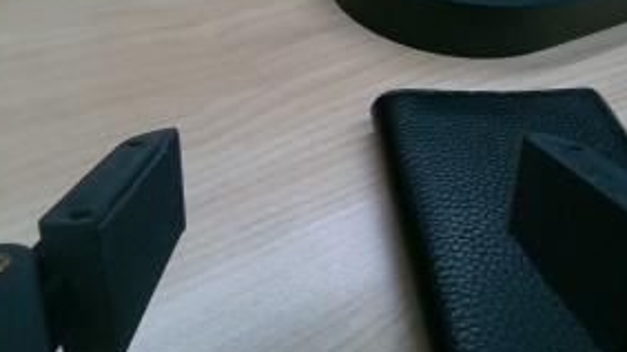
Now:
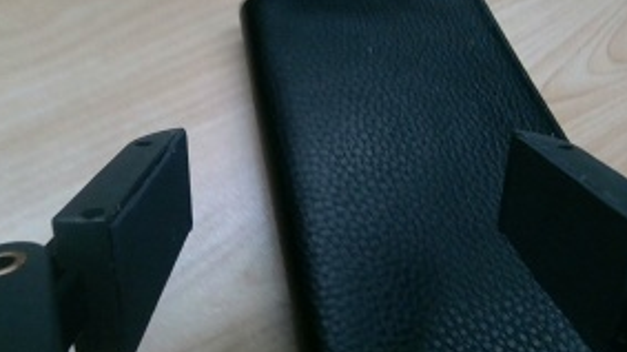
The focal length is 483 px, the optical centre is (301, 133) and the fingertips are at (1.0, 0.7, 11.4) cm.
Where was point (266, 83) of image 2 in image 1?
[399, 172]
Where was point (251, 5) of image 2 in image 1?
[382, 103]
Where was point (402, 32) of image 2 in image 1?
[528, 132]
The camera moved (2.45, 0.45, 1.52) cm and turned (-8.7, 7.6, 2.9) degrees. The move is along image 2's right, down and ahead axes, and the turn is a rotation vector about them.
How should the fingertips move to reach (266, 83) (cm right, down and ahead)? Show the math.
In image 1: (399, 172)
Lens distortion: small
With the camera's turn undone = (399, 172) rotated by (8.7, -7.6, -2.9) degrees = (334, 95)
Parallax in x = 334 - 266 = 68 px
Pixels from centre = 334 - 301 = 33 px
Depth = (focal length * move right - pixels from centre * move ahead) / parallax = (483 * 2.45 - 33 * 1.52) / 68 = (1183.35 - 50.16) / 68 = 1133.19 / 68 = 16.7 cm
Right of the camera = (x - centre x) * depth / focal length = (266 - 301) * 16.7 / 483 = -1.2 cm
Down from the camera = (y - centre y) * depth / focal length = (83 - 133) * 16.7 / 483 = -1.7 cm
Offset = (right, down, depth) - fingertips = (-1.2, -1.7, 16.7) - (1.0, 0.7, 11.4) = (-2.2, -2.4, 5.3) cm
If I closed now, would that point be between the fingertips? no
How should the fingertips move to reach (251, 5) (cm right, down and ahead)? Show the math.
In image 1: (382, 103)
Lens distortion: small
With the camera's turn undone = (382, 103) rotated by (8.7, -7.6, -2.9) degrees = (315, 26)
Parallax in x = 315 - 251 = 64 px
Pixels from centre = 315 - 301 = 14 px
Depth = (focal length * move right - pixels from centre * move ahead) / parallax = (483 * 2.45 - 14 * 1.52) / 64 = (1183.35 - 21.28) / 64 = 1162.07 / 64 = 18.2 cm
Right of the camera = (x - centre x) * depth / focal length = (251 - 301) * 18.2 / 483 = -1.9 cm
Down from the camera = (y - centre y) * depth / focal length = (5 - 133) * 18.2 / 483 = -4.8 cm
Offset = (right, down, depth) - fingertips = (-1.9, -4.8, 18.2) - (1.0, 0.7, 11.4) = (-2.9, -5.5, 6.8) cm
If I closed now, would that point be between the fingertips? no
